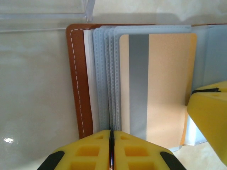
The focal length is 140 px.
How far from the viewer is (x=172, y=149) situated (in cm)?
10.9

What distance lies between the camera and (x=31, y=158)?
0.284 ft

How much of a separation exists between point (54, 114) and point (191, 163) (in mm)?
147

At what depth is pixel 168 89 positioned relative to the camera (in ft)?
0.307

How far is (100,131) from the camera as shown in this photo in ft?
0.288

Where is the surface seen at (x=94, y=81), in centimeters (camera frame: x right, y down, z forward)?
(-1.0, -0.2, 8.2)

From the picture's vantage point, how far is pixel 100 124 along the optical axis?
9.0 centimetres

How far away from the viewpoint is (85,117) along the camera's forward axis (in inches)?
3.43

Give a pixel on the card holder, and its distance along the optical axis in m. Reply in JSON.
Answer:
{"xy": [76, 81], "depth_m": 0.081}

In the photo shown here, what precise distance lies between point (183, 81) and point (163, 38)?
3.4 cm

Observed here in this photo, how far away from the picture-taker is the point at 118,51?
77mm

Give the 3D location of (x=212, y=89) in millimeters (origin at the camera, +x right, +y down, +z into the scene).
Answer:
(69, 2, 94)

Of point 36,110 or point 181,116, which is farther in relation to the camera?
point 181,116

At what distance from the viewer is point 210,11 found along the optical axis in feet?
0.369

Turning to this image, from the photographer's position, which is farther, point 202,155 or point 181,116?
point 202,155

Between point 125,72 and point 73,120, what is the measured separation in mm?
46

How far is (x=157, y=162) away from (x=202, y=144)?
0.394 feet
